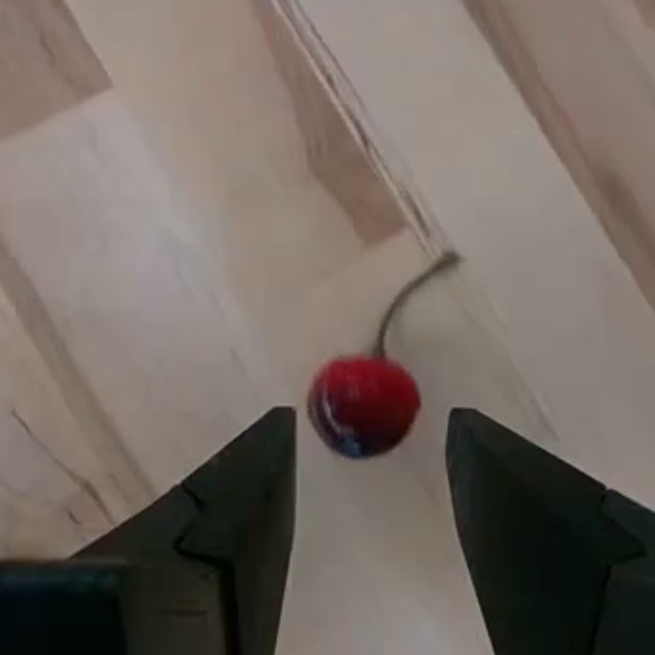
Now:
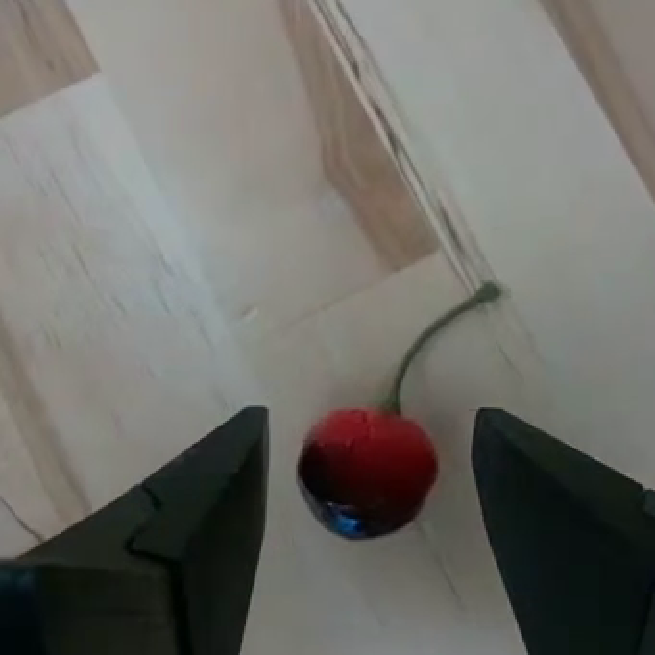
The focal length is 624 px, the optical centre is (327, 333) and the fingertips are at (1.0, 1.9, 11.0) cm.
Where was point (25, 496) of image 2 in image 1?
[73, 450]
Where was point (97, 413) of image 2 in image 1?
[132, 381]
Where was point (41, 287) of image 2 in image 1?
[75, 275]
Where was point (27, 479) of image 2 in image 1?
[74, 437]
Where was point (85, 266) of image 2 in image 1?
[112, 256]
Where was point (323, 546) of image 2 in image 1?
[330, 469]
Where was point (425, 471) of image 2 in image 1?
[410, 404]
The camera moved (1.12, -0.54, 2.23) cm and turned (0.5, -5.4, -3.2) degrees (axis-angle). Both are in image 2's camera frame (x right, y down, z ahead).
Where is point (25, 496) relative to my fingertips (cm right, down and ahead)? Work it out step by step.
Same point in image 1: (73, 450)
Lens distortion: small
Corrected for the turn = (73, 450) rotated by (-0.5, 5.4, 3.2) degrees = (133, 439)
Shift in x = 133 - 25 = 108 px
Pixels from centre = 133 - 327 = -194 px
Depth = (focal length × move right - pixels from centre × move ahead) / shift = (624 × 1.12 - (-194) × 2.23) / 108 = (698.88 - (-432.62)) / 108 = 1131.5 / 108 = 10.5 cm
Right of the camera = (x - centre x) × depth / focal length = (25 - 327) × 10.5 / 624 = -5.1 cm
Down from the camera = (y - centre y) × depth / focal length = (496 - 333) × 10.5 / 624 = 2.7 cm
Offset = (right, down, depth) - fingertips = (-5.1, 2.7, 10.5) - (1.0, 1.9, 11.0) = (-6.1, 0.8, -0.5) cm
Between the fingers? no
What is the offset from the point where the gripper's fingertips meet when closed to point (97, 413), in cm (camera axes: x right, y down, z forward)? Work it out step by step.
Same point in image 1: (132, 381)
Lens distortion: small
Corrected for the turn = (132, 381) rotated by (-0.5, 5.4, 3.2) degrees = (192, 376)
Shift in x = 192 - 97 = 95 px
Pixels from centre = 192 - 327 = -135 px
Depth = (focal length × move right - pixels from centre × move ahead) / shift = (624 × 1.12 - (-135) × 2.23) / 95 = (698.88 - (-301.05)) / 95 = 999.93 / 95 = 10.5 cm
Right of the camera = (x - centre x) × depth / focal length = (97 - 327) × 10.5 / 624 = -3.9 cm
Down from the camera = (y - centre y) × depth / focal length = (413 - 333) × 10.5 / 624 = 1.3 cm
Offset = (right, down, depth) - fingertips = (-3.9, 1.3, 10.5) - (1.0, 1.9, 11.0) = (-4.9, -0.6, -0.5) cm
Between the fingers? maybe
